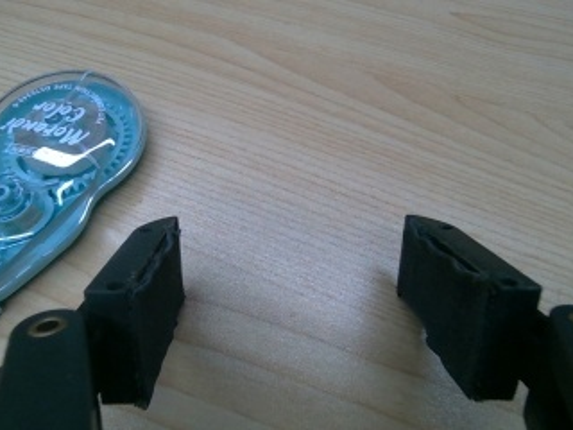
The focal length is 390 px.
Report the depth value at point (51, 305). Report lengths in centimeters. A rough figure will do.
10 cm.
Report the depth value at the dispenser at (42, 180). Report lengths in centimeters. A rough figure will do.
11 cm.
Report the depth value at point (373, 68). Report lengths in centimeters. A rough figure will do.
16 cm.
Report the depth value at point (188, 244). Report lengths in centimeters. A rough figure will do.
12 cm.
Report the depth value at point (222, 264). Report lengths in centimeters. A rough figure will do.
11 cm.
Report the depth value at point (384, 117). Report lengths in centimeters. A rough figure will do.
15 cm.
